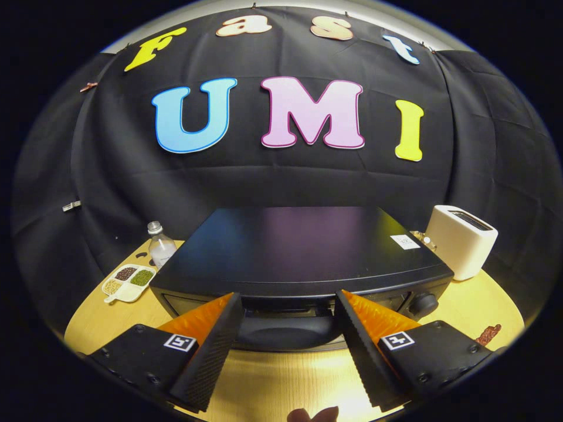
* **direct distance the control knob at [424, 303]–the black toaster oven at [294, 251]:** 167 millimetres
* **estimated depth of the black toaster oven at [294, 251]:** 203 millimetres
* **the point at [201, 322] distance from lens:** 87 millimetres
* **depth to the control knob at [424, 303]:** 139 millimetres
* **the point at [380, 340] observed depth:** 59 millimetres
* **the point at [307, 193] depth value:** 659 millimetres
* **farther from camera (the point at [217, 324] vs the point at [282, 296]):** The point at [282, 296]
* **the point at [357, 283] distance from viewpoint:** 148 millimetres
